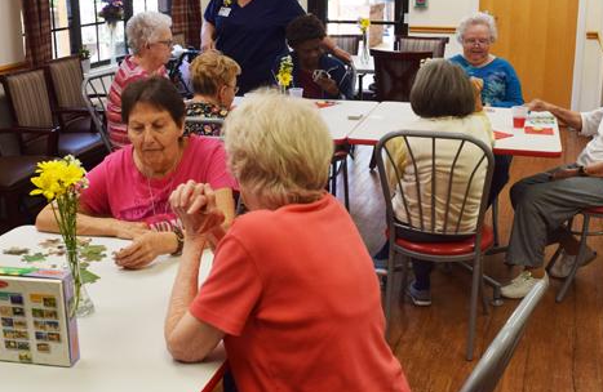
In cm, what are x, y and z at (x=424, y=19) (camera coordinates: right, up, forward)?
(115, 165, 784)

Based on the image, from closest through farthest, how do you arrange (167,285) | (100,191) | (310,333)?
(310,333) → (167,285) → (100,191)

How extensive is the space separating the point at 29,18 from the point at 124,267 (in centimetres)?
365

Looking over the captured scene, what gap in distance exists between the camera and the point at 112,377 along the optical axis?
1589 millimetres

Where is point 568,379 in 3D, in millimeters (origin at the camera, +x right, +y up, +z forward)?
(980, -676, 3122)

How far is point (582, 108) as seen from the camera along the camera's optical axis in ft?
25.4

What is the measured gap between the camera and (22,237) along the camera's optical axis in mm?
2327

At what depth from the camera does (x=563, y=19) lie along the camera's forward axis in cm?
763

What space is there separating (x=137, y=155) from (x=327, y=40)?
252 cm

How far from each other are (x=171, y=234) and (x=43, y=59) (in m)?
3.56

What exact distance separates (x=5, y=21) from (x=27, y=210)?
4.18 ft

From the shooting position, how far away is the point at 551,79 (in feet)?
25.5

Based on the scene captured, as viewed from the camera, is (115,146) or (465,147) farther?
(115,146)

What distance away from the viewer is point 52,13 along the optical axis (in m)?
5.75

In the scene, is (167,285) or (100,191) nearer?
(167,285)

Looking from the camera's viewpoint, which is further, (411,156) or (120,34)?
(120,34)

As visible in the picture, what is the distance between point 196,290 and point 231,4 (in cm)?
349

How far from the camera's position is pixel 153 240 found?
7.00 ft

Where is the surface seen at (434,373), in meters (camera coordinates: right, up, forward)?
(0.49, -0.66, 3.14)

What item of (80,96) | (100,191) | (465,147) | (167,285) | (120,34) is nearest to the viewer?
(167,285)

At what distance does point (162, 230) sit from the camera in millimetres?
2313

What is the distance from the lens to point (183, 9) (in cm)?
727

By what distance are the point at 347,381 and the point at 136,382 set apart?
0.40m
